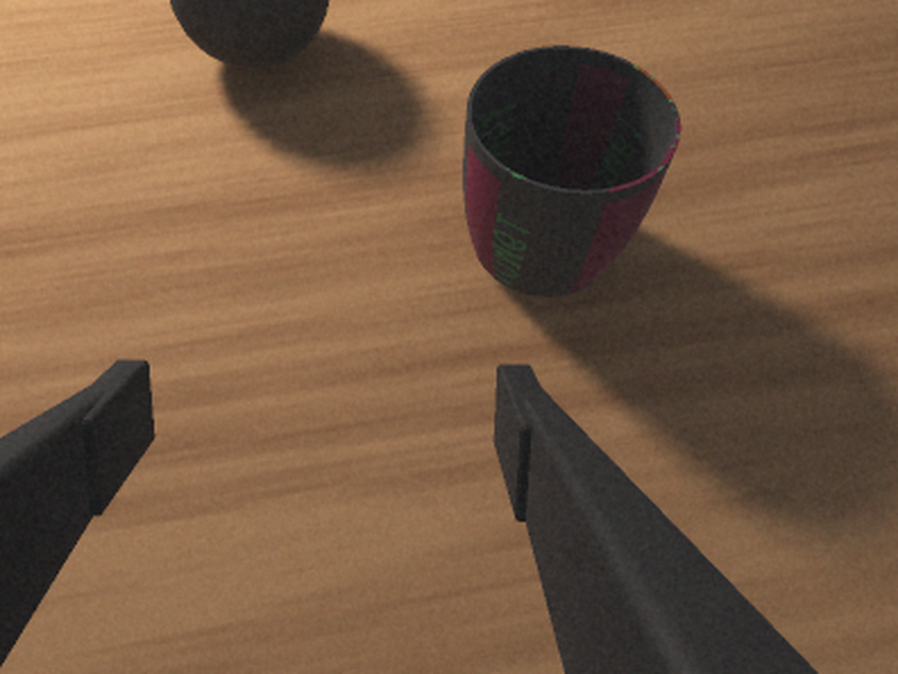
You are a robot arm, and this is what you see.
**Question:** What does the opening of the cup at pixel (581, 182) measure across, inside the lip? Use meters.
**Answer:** 0.061

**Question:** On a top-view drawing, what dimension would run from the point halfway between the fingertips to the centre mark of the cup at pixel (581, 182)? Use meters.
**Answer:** 0.130

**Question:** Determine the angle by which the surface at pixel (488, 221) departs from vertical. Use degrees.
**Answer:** 5

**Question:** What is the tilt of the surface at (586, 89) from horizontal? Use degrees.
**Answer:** 89

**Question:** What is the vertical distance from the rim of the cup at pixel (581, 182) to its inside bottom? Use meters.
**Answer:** 0.056

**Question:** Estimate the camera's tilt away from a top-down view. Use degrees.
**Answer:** 32

